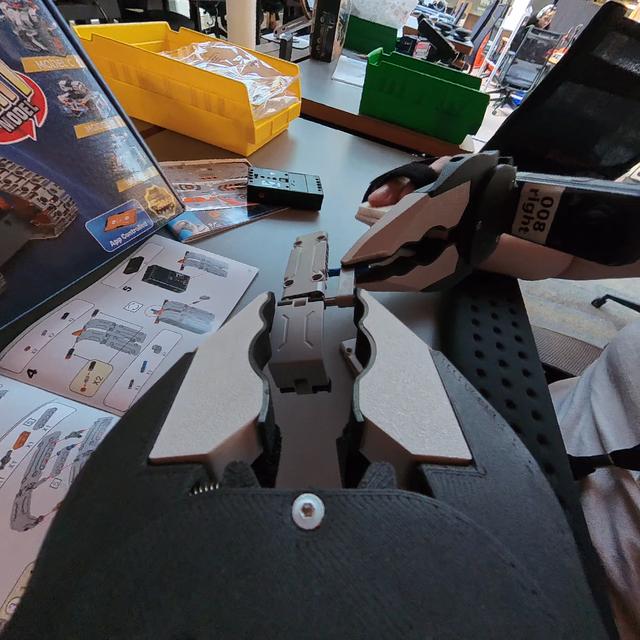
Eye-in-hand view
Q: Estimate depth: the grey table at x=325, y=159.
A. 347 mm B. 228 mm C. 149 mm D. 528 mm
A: D.
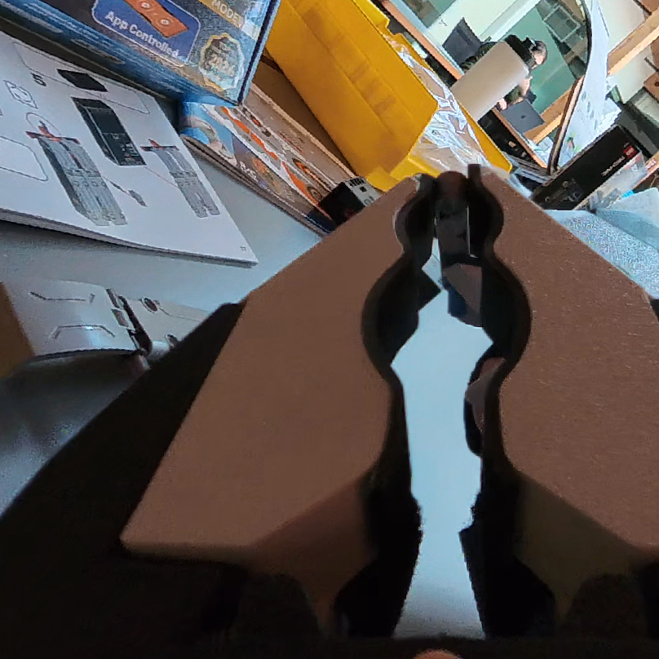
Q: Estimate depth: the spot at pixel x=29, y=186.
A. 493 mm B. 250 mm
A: B.
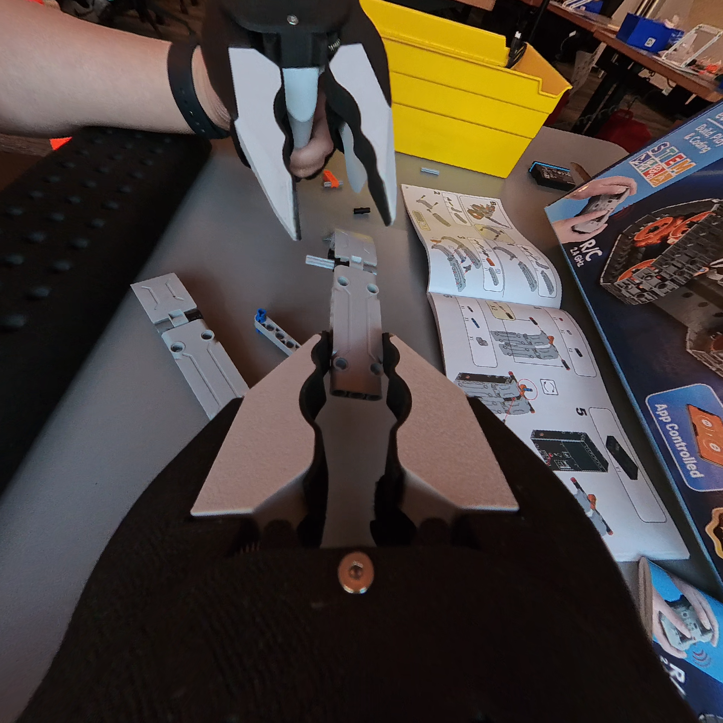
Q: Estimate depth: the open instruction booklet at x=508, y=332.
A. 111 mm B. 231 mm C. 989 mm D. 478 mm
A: B.
